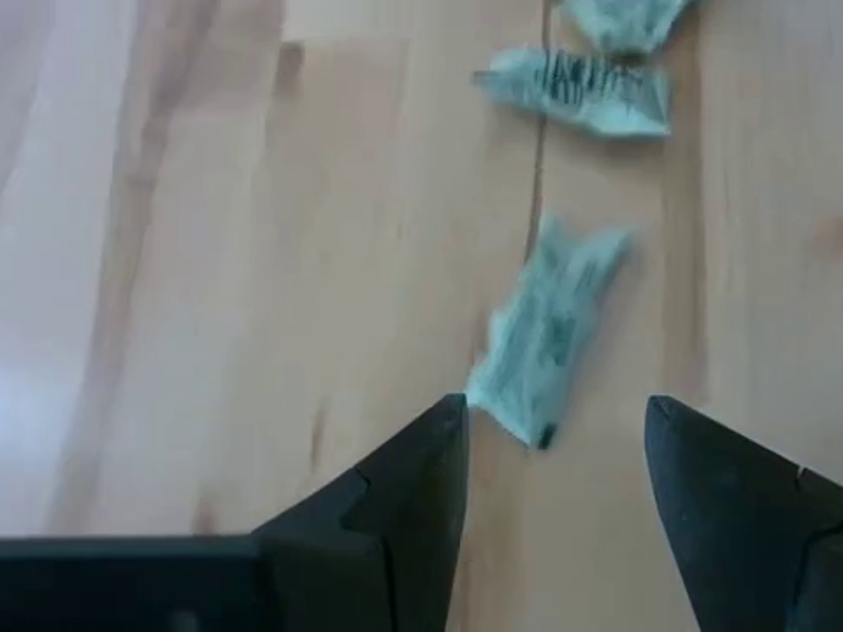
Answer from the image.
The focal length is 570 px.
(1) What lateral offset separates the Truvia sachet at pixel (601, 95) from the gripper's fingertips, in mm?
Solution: 15 mm to the right
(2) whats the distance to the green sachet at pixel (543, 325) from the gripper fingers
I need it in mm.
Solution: 33 mm
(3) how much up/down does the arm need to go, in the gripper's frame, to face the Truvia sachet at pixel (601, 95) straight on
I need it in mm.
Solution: 60 mm up
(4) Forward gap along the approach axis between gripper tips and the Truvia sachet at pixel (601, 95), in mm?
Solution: 66 mm
